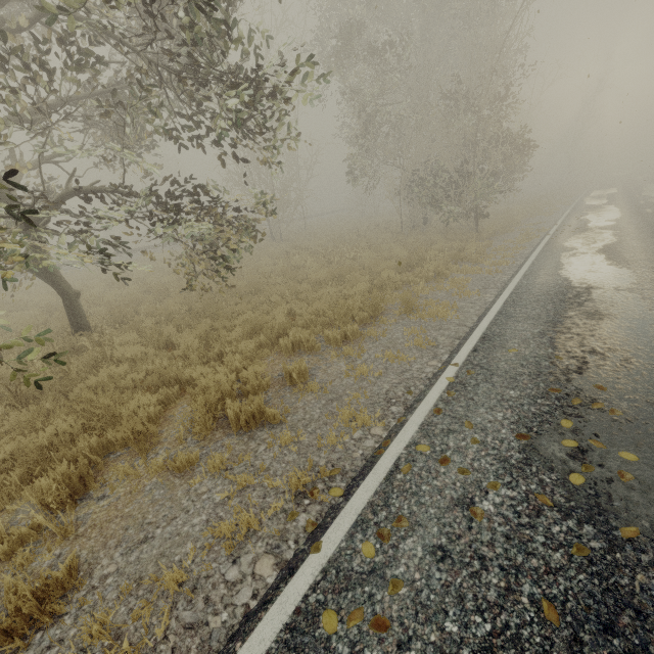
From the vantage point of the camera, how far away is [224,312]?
9.35 m

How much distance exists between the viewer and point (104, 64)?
18.3 feet

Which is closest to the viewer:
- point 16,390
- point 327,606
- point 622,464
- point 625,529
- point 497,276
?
point 327,606

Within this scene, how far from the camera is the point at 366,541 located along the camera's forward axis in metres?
2.77

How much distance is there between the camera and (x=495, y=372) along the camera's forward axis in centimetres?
490

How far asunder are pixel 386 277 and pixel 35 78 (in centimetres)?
836

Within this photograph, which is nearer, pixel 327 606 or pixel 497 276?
pixel 327 606

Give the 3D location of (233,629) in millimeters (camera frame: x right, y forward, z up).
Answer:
(-695, 2432, -2253)

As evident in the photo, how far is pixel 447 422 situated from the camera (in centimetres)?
403

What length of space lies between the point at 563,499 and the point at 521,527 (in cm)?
52

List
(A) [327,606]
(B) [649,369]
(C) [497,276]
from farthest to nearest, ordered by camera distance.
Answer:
(C) [497,276] > (B) [649,369] > (A) [327,606]

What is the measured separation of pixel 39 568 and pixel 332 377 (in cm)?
409

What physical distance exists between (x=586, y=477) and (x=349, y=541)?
225 cm

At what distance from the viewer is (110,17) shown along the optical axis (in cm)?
410

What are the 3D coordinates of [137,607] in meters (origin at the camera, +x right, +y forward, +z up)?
(-1.49, 2.57, -2.20)

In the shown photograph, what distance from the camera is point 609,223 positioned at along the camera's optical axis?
15.0m

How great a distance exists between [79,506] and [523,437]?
505cm

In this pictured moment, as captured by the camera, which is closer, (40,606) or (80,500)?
(40,606)

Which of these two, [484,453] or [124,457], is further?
[124,457]

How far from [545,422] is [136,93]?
7474mm

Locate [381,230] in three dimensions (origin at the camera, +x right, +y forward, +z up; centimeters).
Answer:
(360, 2156, 637)

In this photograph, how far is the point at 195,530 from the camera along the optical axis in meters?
3.27

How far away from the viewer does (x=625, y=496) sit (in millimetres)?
2801
